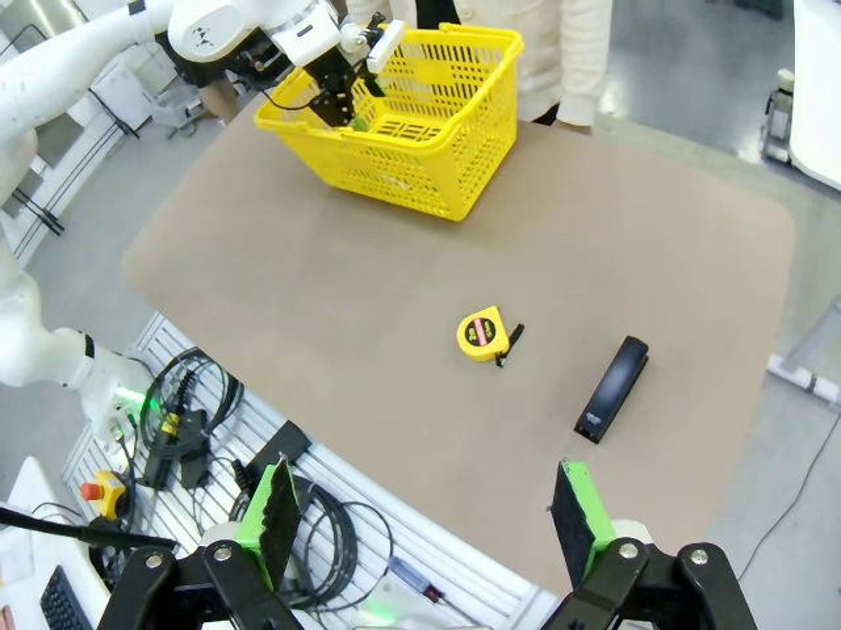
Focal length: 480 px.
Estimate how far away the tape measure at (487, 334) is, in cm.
59.3
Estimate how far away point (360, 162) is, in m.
0.622
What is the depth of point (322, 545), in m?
0.625
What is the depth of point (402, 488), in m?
0.563
